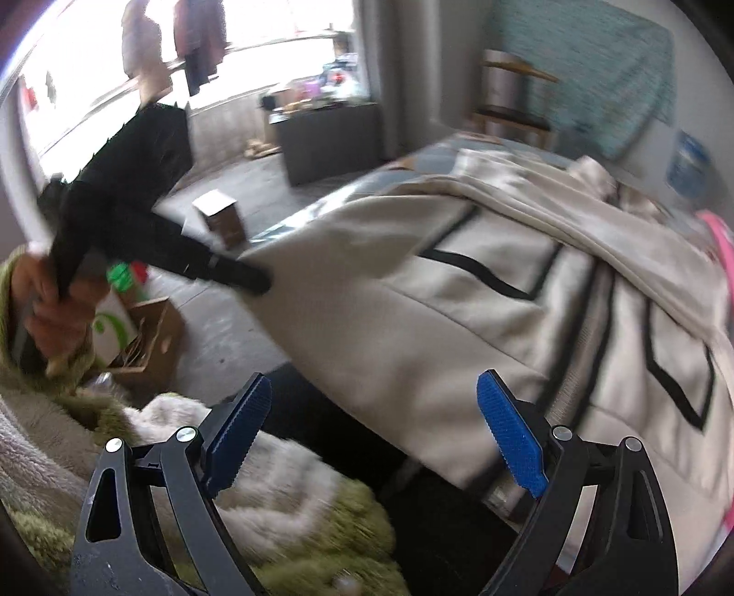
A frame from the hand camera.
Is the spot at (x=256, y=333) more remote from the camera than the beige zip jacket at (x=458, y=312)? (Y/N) Y
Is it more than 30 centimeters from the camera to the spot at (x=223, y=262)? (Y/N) N
